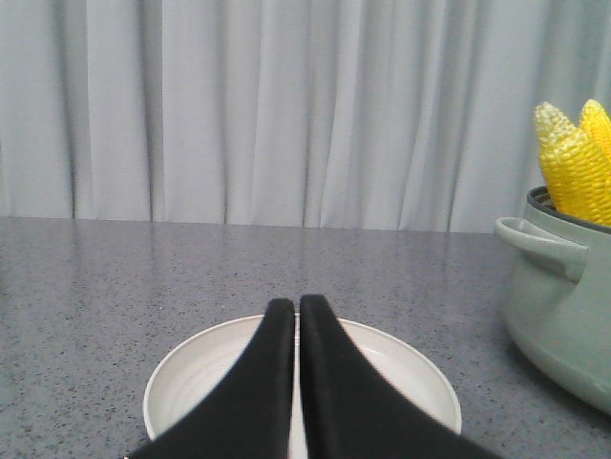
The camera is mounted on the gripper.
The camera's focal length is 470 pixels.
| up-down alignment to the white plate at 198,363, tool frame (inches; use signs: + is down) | 6 |
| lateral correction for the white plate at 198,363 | left |
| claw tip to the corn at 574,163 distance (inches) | 12 |
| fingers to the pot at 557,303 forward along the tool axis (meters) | 0.18 |
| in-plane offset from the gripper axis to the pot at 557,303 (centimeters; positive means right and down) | (18, 11) |
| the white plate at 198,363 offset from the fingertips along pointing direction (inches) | 7 |
